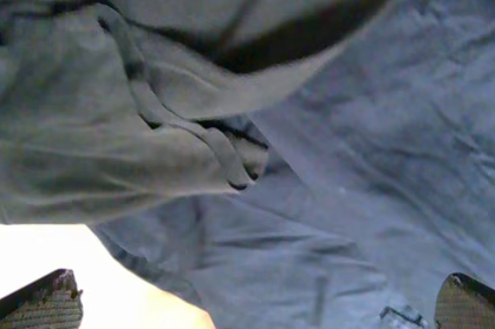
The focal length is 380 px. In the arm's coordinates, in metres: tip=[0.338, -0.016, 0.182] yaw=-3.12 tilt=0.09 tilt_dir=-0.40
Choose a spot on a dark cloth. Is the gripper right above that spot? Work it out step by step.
Dark cloth: pixel (15, 93)
Where the gripper would land: (282, 98)
Offset right in the image: about -0.188 m
Offset up in the image: about 0.003 m
Image right, in the arm's axes = (cos(yaw), sin(yaw)) = (cos(-3.12), sin(-3.12)) = (-1.000, -0.022)
Image up, in the arm's axes = (-sin(yaw), cos(yaw)) = (0.022, -1.000)
Move = offset right * image right + offset up * image up = -0.188 * (-1.000, -0.022) + 0.003 * (0.022, -1.000) = (0.188, 0.001) m
New position = tip + move = (0.338, -0.016) + (0.188, 0.001) = (0.526, -0.015) m
Distance to move = sqrt(0.188^2 + 0.001^2) = 0.188 m
Lined up (within 0.02 m)? 0.188 >= 0.02, so no
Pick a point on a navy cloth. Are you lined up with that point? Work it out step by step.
Navy cloth: pixel (454, 163)
Where the gripper would land: (282, 98)
Offset right in the image: about 0.122 m
Offset up in the image: about -0.042 m
Image right, in the arm's axes = (cos(yaw), sin(yaw)) = (cos(-3.12), sin(-3.12)) = (-1.000, -0.022)
Image up, in the arm's axes = (-sin(yaw), cos(yaw)) = (0.022, -1.000)
Move = offset right * image right + offset up * image up = 0.122 * (-1.000, -0.022) + (-0.042) * (0.022, -1.000) = (-0.123, 0.039) m
New position = tip + move = (0.338, -0.016) + (-0.123, 0.039) = (0.215, 0.023) m
Distance to move = sqrt((-0.123)^2 + 0.039^2) = 0.129 m
Lined up (within 0.02 m)? 0.129 >= 0.02, so no
